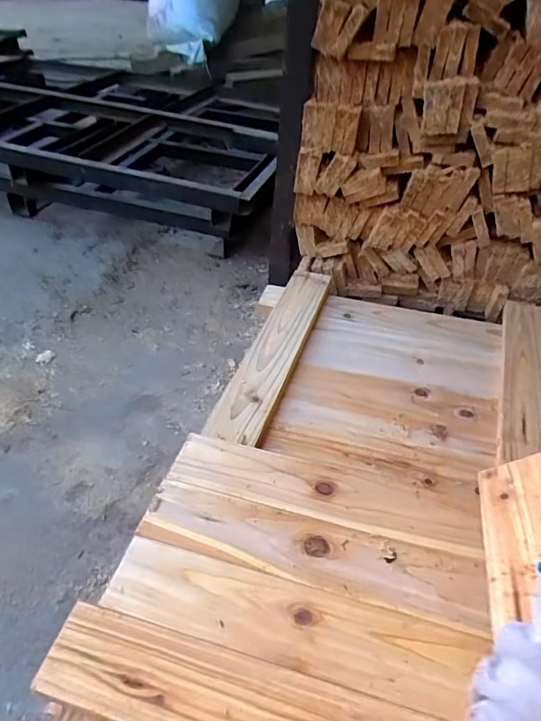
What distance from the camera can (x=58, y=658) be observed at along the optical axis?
0.400 meters

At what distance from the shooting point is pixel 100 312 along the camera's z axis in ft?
4.235

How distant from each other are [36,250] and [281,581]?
4.631 feet

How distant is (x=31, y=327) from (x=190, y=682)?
103.5cm

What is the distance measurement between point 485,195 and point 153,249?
103.6 cm

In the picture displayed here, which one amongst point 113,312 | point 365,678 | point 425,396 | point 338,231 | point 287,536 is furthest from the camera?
point 113,312

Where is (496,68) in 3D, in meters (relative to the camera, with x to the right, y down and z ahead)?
(0.379, -0.490, 0.822)

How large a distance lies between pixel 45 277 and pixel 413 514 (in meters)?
1.246

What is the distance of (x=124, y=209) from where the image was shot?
1.588 meters

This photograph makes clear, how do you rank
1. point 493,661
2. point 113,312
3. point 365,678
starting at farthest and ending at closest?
point 113,312 → point 365,678 → point 493,661

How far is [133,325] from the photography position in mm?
1258

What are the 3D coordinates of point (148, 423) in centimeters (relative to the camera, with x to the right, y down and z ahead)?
(-24.6, 12.5, 98.2)

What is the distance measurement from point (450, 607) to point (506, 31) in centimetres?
82.4

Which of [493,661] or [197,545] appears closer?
[493,661]

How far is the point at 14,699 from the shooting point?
608 millimetres

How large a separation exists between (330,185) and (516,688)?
32.43 inches

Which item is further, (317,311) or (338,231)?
(338,231)

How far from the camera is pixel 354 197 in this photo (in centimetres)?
94.6

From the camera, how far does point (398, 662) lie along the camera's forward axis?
0.410 metres

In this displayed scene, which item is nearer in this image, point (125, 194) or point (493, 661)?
point (493, 661)

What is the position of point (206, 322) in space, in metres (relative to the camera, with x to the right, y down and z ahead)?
(-0.169, -0.099, 1.289)

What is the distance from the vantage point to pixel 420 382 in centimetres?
74.9

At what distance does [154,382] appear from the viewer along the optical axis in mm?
1073
